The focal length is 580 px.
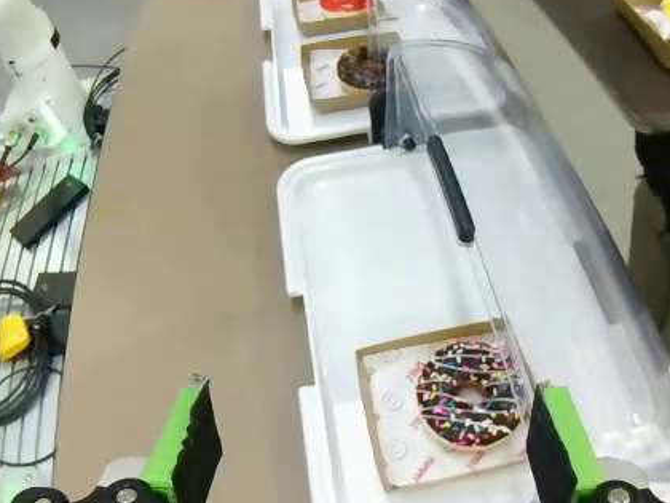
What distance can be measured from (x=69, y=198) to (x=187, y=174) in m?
0.33

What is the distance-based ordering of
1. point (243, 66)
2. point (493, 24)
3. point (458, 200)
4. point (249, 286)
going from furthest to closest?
point (493, 24)
point (243, 66)
point (249, 286)
point (458, 200)

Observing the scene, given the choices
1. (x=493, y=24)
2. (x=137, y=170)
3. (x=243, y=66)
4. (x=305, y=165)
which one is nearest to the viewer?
(x=305, y=165)

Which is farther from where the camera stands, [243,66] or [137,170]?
[243,66]

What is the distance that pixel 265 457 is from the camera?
48.5cm

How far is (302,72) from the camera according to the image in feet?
2.59

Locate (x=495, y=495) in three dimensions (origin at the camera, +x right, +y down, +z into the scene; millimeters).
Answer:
(126, 193, 416)

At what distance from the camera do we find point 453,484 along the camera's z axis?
1.440 ft

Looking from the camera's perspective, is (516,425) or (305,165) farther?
(305,165)

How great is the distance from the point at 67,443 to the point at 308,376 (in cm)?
25.2

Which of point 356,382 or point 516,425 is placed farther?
point 356,382

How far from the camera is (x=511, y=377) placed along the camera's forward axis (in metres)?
0.45

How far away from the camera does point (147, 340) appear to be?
0.57m

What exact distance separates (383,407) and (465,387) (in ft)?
0.25

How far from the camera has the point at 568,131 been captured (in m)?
1.87

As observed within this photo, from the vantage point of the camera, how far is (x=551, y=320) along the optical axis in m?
0.52

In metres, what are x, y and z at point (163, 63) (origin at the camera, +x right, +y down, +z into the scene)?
(-0.278, -0.304, 0.874)

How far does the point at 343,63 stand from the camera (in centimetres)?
76.0

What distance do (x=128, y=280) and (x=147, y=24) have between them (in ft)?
1.88

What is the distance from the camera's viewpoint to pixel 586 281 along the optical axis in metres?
0.53

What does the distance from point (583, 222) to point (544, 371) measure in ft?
0.54

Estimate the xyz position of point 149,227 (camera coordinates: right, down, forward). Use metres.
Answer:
(-0.221, -0.028, 0.663)

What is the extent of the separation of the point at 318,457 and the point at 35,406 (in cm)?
46.6
